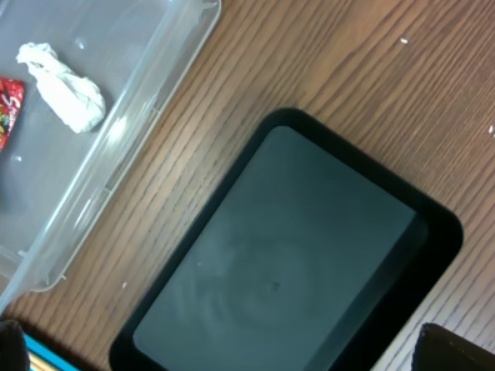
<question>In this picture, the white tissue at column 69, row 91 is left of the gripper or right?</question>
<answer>left</answer>
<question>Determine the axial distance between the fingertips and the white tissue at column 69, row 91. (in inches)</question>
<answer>10.3 inches</answer>
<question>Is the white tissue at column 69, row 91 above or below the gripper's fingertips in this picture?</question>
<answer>above</answer>
